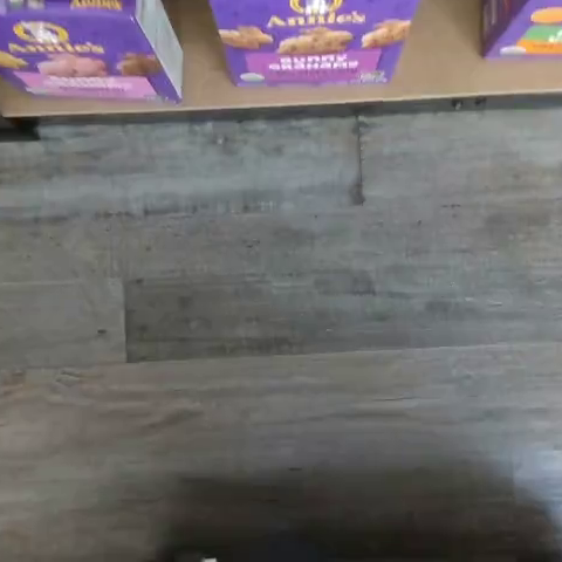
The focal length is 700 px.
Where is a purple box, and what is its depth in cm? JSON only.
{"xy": [279, 41], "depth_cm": 52.1}
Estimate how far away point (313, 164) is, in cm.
69.6
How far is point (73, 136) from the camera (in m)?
0.712
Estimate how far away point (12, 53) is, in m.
0.507
